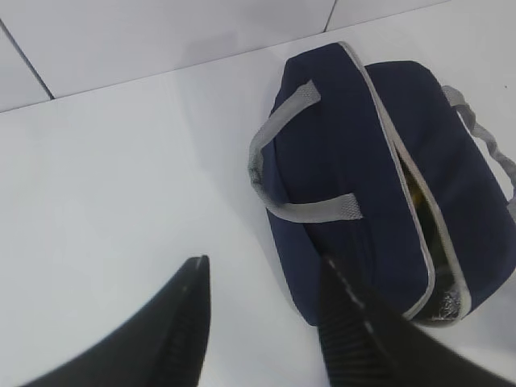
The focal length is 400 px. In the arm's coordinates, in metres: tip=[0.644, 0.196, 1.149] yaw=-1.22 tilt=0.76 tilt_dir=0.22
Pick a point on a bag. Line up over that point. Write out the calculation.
Bag: pixel (347, 161)
Going straight down, the gripper lands at: (222, 325)
Gap right in the picture ≈ 0.074 m
Gap up in the picture ≈ 0.100 m
Picture right, in the arm's axes = (cos(yaw), sin(yaw)) = (cos(-1.22), sin(-1.22)) = (0.344, -0.939)
Picture up, in the arm's axes = (-sin(yaw), cos(yaw)) = (0.939, 0.344)
Move = gap right × picture right + gap up × picture up = 0.074 × (0.344, -0.939) + 0.100 × (0.939, 0.344) = (0.119, -0.035) m
New position = tip + move = (0.644, 0.196) + (0.119, -0.035) = (0.763, 0.161) m
Distance to move = √(0.119² + (-0.035)²) = 0.124 m
Lined up to begin with (within 0.02 m)? 0.124 ≥ 0.02, so no
